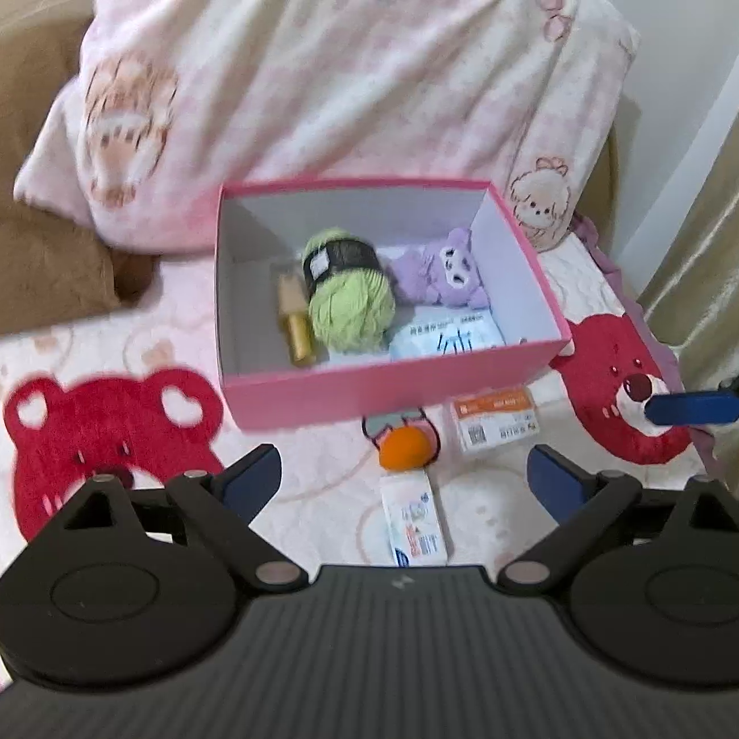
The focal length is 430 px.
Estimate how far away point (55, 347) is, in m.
0.33
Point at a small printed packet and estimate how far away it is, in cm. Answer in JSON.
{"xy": [495, 419], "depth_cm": 38.2}
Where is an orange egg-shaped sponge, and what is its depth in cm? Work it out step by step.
Location: (406, 447)
Opposite edges: (379, 452), (431, 444)
Size in pixels = sqrt((431 - 379)**2 + (452 - 444)**2) = 53 px
Real size ~ 4.6 cm
Depth = focal length * real size / size in pixels = 430 * 4.6 / 53 = 37.3 cm
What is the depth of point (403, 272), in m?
0.44
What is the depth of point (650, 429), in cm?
44.1
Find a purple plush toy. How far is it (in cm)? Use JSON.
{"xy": [438, 273], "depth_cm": 44.8}
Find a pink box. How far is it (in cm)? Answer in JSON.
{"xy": [268, 221], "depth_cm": 40.4}
